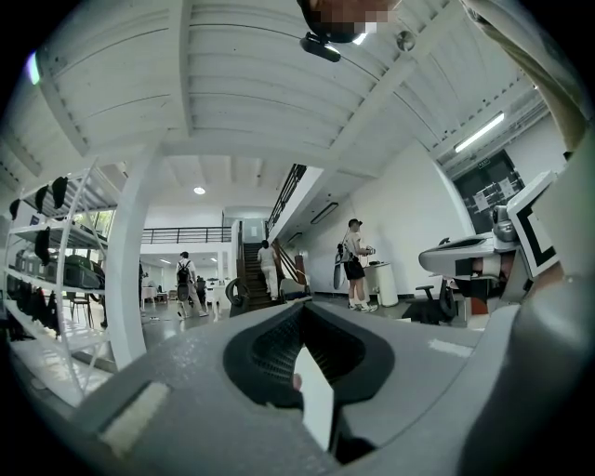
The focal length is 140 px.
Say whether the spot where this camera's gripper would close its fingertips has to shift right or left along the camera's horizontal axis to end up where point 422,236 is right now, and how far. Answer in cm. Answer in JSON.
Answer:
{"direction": "right", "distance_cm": 196.4}

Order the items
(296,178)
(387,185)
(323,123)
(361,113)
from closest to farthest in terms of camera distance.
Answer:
(361,113) → (323,123) → (387,185) → (296,178)

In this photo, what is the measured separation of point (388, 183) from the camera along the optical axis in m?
2.381

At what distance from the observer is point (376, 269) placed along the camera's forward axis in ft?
7.312

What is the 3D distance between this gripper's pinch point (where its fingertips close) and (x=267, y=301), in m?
3.467

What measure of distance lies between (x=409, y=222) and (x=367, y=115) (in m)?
1.795

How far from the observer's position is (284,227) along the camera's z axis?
4206 mm

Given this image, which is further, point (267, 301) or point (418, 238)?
point (267, 301)

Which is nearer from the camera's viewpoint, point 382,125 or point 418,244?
point 382,125

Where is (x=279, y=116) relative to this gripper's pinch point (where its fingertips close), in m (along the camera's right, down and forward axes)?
(-0.256, -1.468, 1.284)

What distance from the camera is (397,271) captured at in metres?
2.213

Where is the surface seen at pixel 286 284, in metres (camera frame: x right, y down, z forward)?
(-0.221, 0.877, 2.280)

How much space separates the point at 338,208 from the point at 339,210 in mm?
75

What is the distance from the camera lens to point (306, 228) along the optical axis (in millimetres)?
5297

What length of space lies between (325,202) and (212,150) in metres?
2.882

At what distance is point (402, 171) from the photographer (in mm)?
2084

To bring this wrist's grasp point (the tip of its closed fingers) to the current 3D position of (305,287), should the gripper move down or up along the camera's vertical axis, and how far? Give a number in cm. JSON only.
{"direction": "down", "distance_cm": 98.6}

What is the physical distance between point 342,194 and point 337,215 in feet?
2.175

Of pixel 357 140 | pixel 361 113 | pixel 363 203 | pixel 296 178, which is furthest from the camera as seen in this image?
pixel 296 178

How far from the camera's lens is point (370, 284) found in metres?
2.486

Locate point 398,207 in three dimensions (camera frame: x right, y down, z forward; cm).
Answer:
(179.5, -46.6, 222.4)

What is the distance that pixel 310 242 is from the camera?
530.2 centimetres

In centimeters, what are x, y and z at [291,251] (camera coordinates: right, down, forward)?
(-33.3, 72.1, 549.1)

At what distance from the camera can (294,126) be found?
1.564m

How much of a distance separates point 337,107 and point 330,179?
151.1 cm

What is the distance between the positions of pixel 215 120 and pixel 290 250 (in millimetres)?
4741

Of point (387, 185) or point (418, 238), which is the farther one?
point (387, 185)
